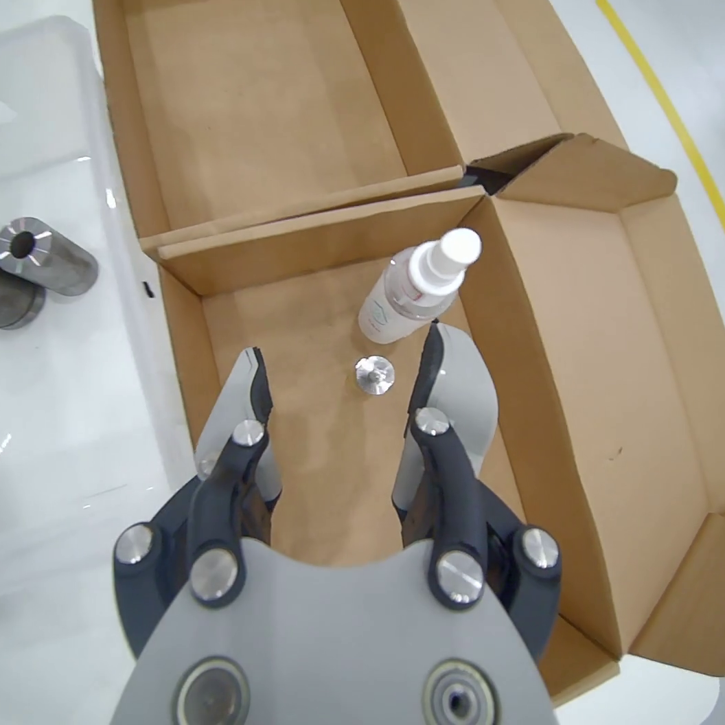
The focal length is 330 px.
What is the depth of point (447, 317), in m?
0.27
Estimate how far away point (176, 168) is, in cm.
26.1
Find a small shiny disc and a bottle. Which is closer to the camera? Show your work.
Small shiny disc: at (374, 377), depth ≈ 24.4 cm
Bottle: at (414, 291), depth ≈ 15.5 cm
Depths: 15.5 < 24.4
Closer to the camera: bottle
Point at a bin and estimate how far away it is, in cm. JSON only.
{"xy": [7, 104], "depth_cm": 19.6}
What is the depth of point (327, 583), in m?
0.06
